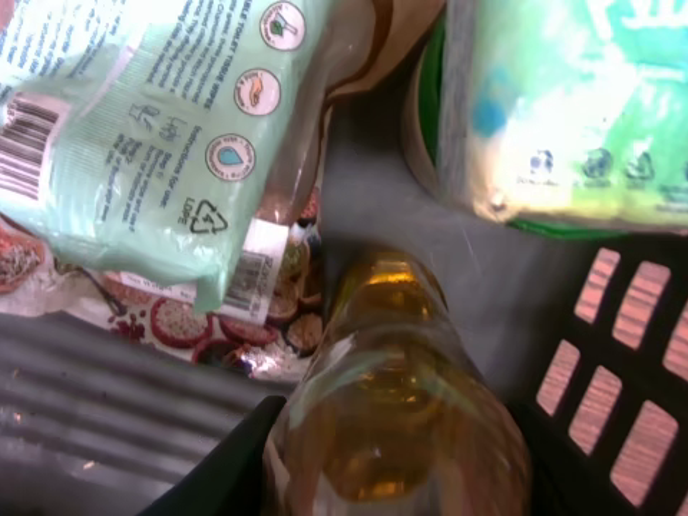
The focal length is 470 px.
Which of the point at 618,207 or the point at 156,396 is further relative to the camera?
the point at 156,396

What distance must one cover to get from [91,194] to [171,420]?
0.372 feet

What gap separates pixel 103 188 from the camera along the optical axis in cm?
12.4

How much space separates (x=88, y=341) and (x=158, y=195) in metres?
0.103

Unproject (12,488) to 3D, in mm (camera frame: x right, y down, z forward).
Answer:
(-133, 93, 197)

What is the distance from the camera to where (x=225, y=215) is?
0.417 feet

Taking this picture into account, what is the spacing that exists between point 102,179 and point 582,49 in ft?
0.369

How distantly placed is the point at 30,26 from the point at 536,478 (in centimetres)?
15.3

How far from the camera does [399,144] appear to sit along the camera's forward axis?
0.576 feet

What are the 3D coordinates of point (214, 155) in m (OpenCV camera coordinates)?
(-0.034, -0.027, 0.126)

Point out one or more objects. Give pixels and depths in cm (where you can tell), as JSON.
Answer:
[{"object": "tissue pack", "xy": [611, 99], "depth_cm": 6.6}, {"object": "pale green packet", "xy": [138, 129], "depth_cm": 12.4}, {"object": "amber bottle", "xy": [396, 387]}]

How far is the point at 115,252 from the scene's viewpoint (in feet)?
0.438

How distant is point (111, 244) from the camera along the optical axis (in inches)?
5.18

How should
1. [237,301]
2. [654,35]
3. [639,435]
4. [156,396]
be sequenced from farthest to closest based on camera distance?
1. [156,396]
2. [237,301]
3. [639,435]
4. [654,35]

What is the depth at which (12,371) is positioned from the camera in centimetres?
19.8

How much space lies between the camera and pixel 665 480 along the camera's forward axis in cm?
10.9

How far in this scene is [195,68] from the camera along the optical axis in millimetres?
127

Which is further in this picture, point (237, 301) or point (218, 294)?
point (237, 301)
